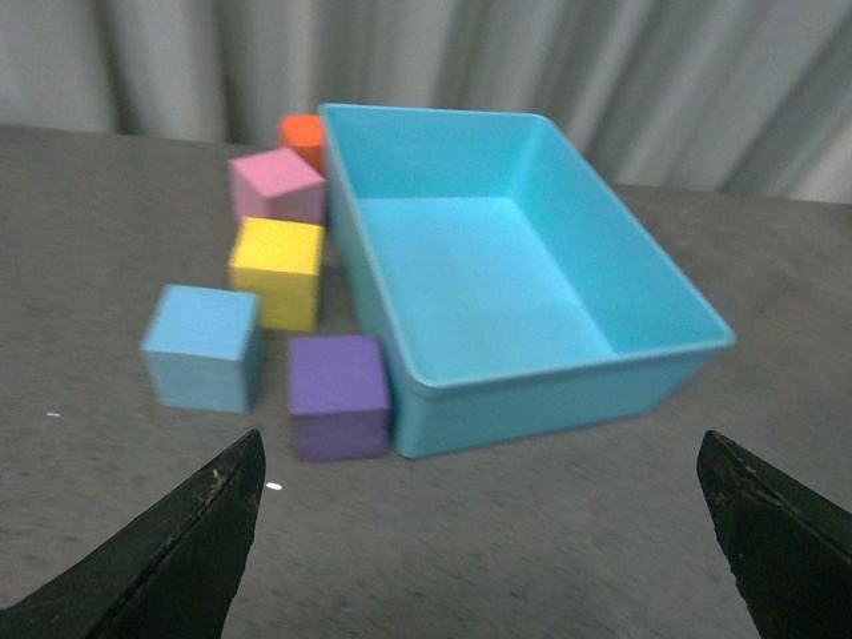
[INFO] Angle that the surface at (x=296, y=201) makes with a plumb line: 2°
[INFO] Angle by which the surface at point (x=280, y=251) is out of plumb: 87°
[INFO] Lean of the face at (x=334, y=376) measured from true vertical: 87°
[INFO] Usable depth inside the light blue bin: 3.8 inches
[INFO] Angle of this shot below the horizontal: 45°
